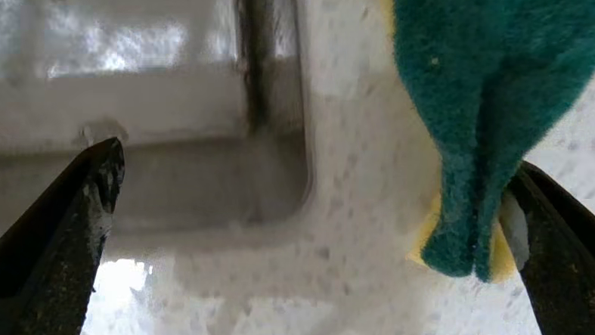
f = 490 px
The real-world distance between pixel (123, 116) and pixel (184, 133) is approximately 4.4 centimetres.
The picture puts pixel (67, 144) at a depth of 33.1 centimetres.
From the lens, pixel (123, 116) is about 33.6 centimetres away.
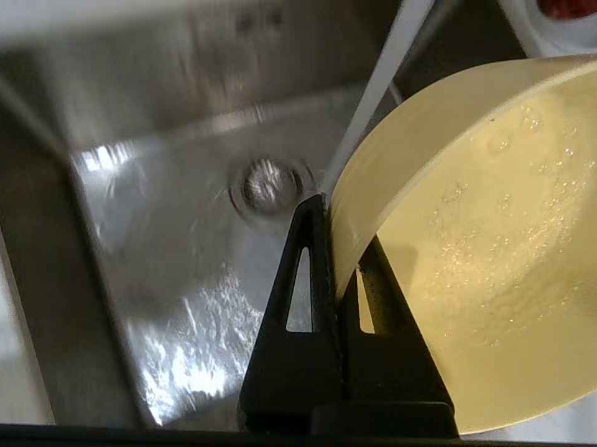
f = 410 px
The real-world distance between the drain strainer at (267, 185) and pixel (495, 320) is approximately 41.3 centimetres.
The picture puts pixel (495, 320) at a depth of 16.7 centimetres.
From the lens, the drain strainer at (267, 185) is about 55.0 centimetres away.
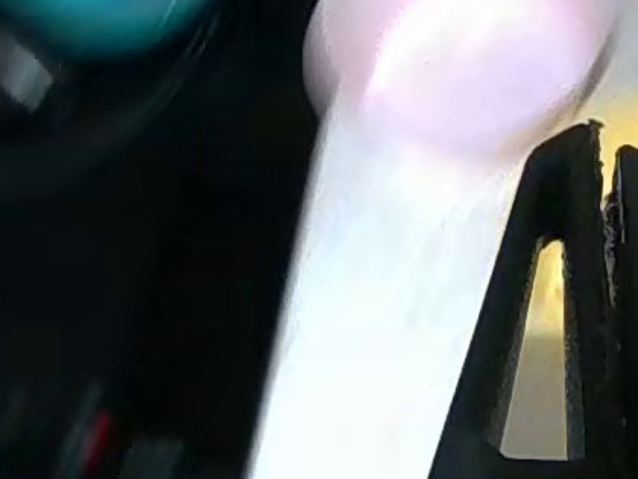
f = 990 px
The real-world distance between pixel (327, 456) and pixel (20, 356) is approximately 14.4 centimetres.
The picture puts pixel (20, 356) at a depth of 44.5 centimetres.
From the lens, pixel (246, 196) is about 44.2 centimetres away.
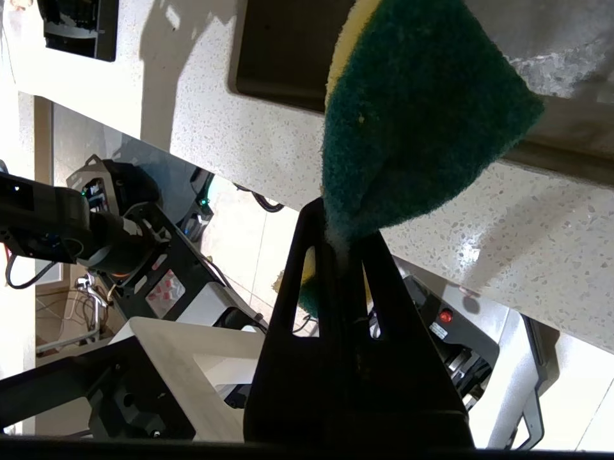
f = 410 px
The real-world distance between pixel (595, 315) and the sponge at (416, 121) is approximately 24.0 centimetres.
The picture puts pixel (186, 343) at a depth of 35.0 centimetres.
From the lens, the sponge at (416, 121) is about 10.7 centimetres away.
